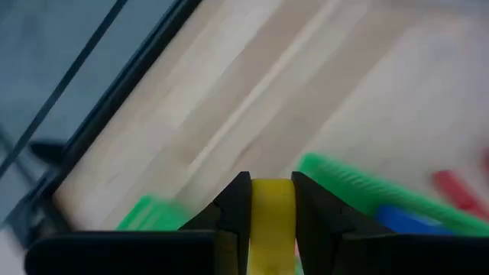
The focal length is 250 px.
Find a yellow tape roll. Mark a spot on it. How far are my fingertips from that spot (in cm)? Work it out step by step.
Where the fingertips would meet: at (269, 183), depth ≈ 11.0 cm
Yellow tape roll: at (272, 218), depth ≈ 8.6 cm
Ahead = object depth - fingertip depth = 8.6 - 11.0 = -2.4 cm
Right of the fingertips ≈ -0.1 cm
Down from the fingertips ≈ 0.8 cm
Total distance = √(ahead² + right² + down²) = √((-2.4)² + (-0.1)² + 0.8²) = 2.5 cm
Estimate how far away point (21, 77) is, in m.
1.301
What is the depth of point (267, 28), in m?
0.314
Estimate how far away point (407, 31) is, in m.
0.268
